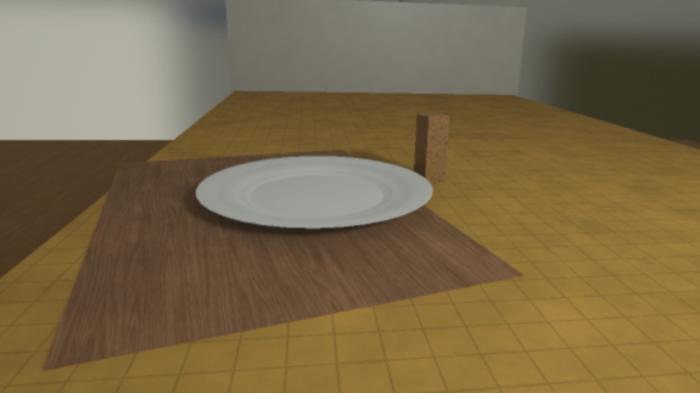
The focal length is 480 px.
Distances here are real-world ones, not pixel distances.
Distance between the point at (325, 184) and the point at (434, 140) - 14.2 cm
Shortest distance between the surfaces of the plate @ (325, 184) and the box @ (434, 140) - 1.3 cm
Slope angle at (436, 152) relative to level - 90 deg
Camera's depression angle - 19 deg
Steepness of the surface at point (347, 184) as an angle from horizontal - 0 deg
